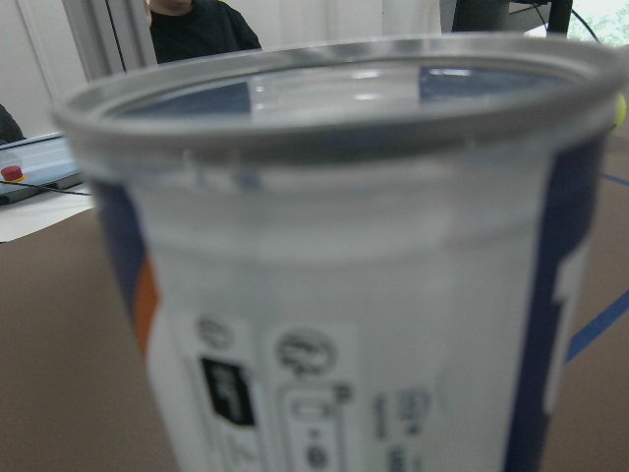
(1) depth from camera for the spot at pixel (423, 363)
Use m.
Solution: 0.106 m
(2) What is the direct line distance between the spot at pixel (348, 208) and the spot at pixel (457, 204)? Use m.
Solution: 0.033 m
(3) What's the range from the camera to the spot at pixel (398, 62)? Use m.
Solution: 0.211 m
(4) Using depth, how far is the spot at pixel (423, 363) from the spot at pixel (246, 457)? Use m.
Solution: 0.050 m
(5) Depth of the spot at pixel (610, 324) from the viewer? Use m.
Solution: 0.310 m
